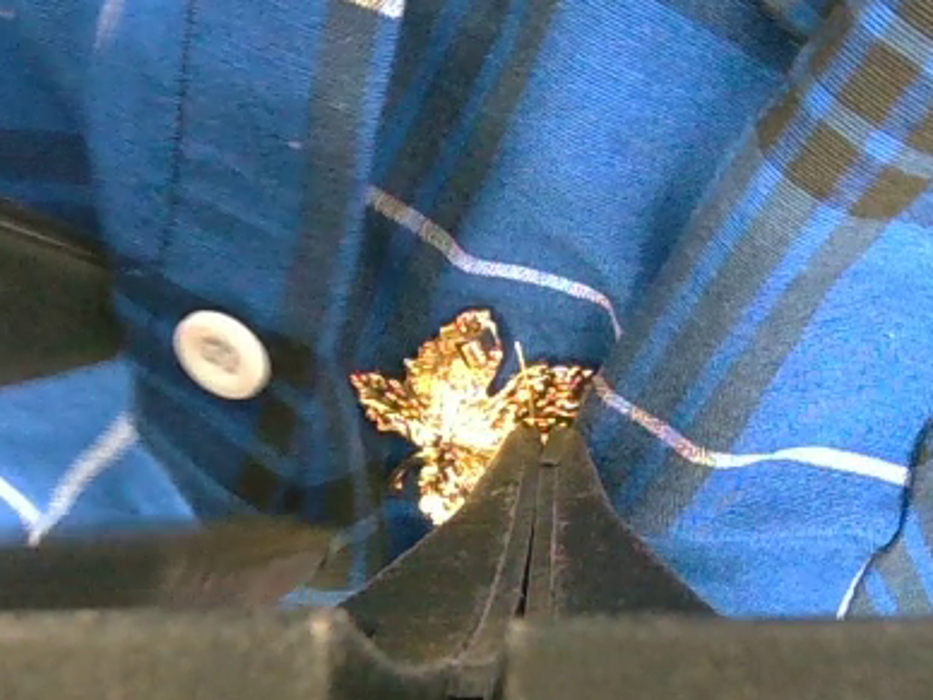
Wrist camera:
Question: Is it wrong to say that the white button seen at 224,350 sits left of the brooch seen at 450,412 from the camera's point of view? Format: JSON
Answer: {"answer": "no"}

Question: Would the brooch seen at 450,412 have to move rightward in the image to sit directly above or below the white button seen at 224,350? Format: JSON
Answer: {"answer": "no"}

